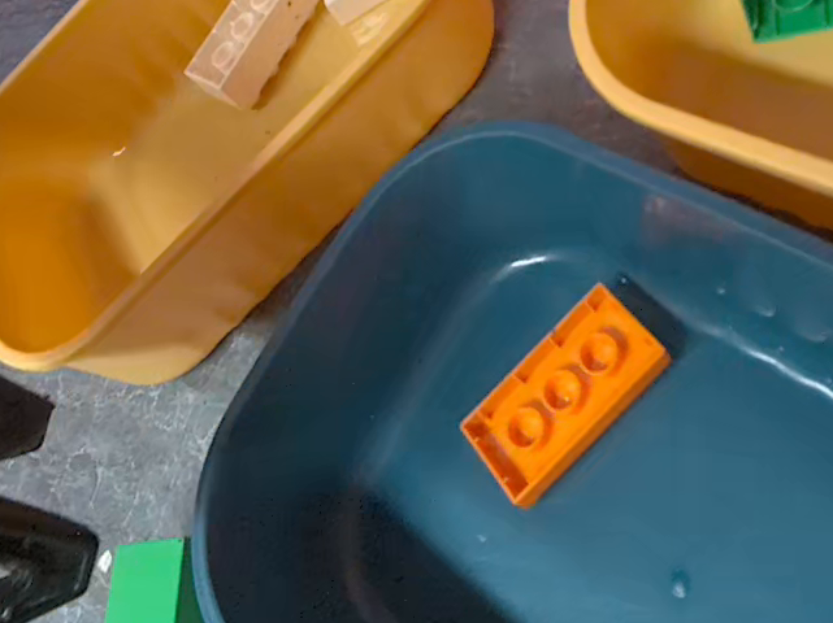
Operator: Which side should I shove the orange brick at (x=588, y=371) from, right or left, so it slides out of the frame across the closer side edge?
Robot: Left
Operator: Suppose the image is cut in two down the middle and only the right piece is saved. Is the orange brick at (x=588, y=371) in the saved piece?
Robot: Yes
